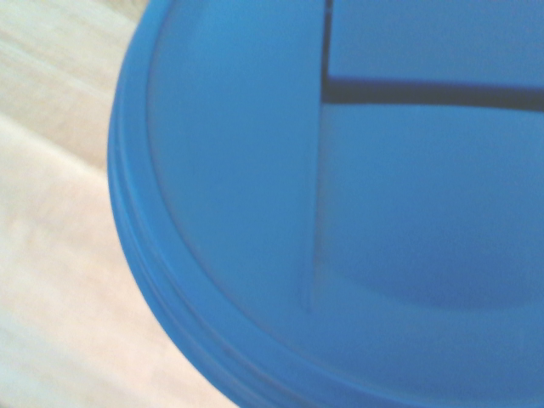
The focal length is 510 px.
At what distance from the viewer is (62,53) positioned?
297mm

